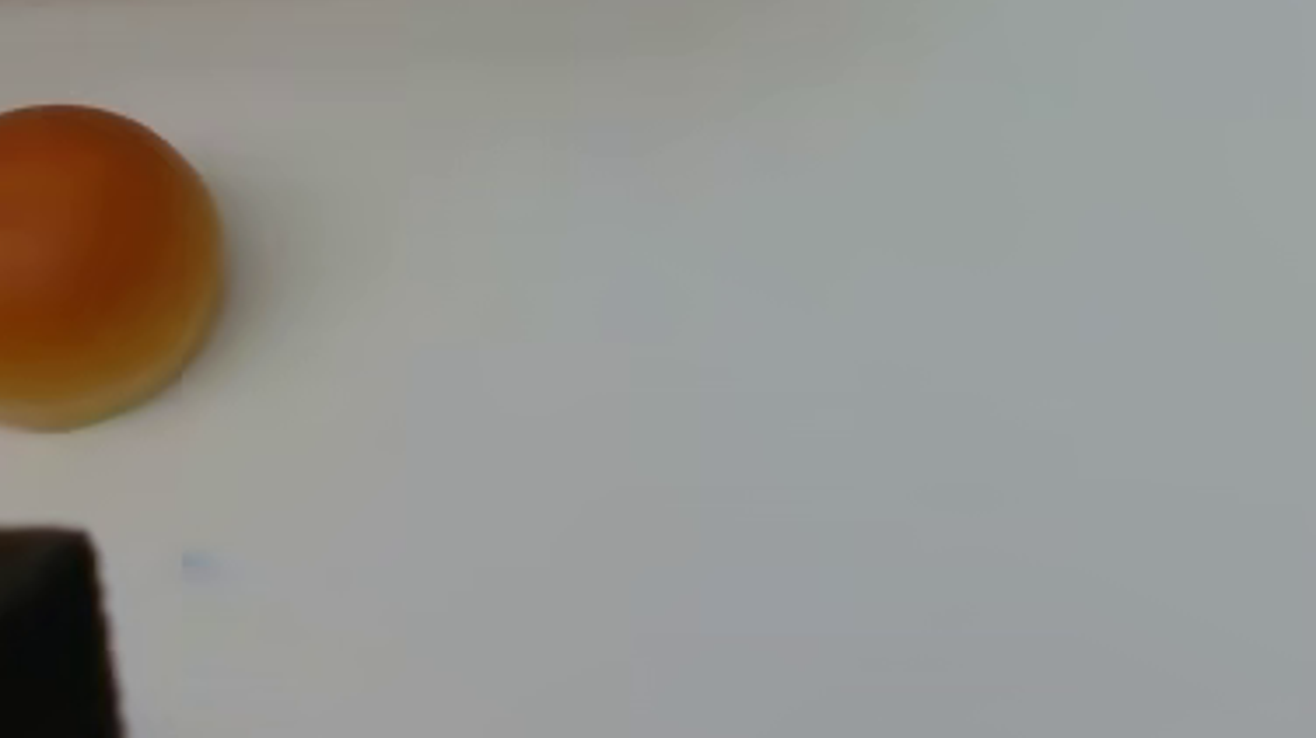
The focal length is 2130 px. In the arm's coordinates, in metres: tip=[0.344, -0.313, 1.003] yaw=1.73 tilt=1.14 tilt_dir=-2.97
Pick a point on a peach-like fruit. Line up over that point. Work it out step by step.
Peach-like fruit: pixel (54, 260)
Where the gripper would land: below the image
Error right in the image ≈ -0.158 m
Error up in the image ≈ 0.204 m
Image right, in the arm's axes = (cos(yaw), sin(yaw)) = (cos(1.73), sin(1.73)) = (-0.159, 0.987)
Image up, in the arm's axes = (-sin(yaw), cos(yaw)) = (-0.987, -0.159)
Move = error right × image right + error up × image up = -0.158 × (-0.159, 0.987) + 0.204 × (-0.987, -0.159) = (-0.176, -0.188) m
Goal = tip + move = (0.344, -0.313) + (-0.176, -0.188) = (0.168, -0.501) m
Length of the move = √((-0.176)² + (-0.188)²) = 0.258 m
Lined up before moving (within 0.02 m)? 0.258 ≥ 0.02, so no
